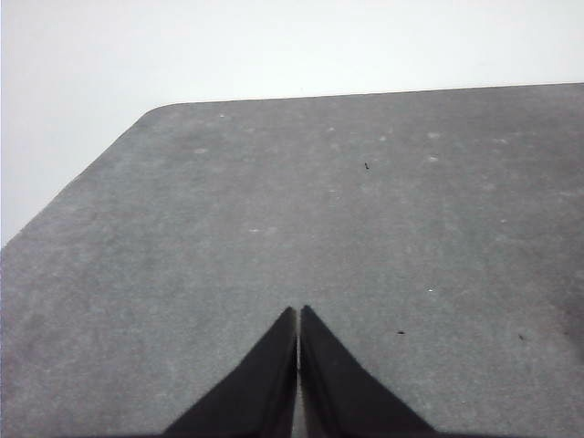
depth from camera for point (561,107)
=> about 60.0 cm
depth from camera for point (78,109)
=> about 72.2 cm
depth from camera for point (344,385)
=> about 8.0 cm
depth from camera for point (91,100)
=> about 71.4 cm
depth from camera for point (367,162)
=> about 48.7 cm
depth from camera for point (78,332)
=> about 28.9 cm
